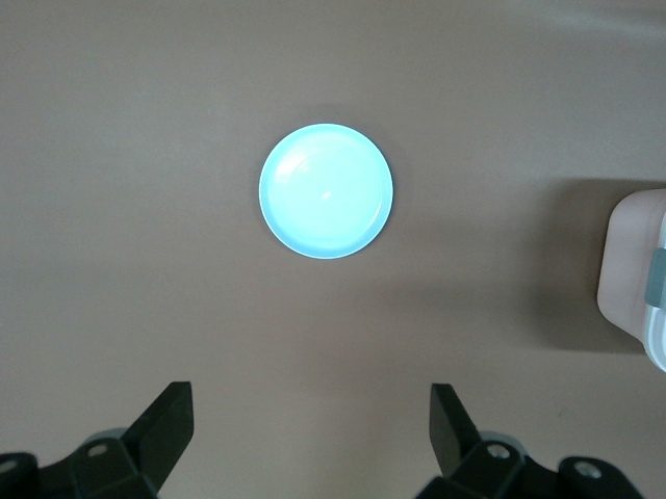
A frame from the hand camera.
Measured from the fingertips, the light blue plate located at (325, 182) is 438 millimeters away.
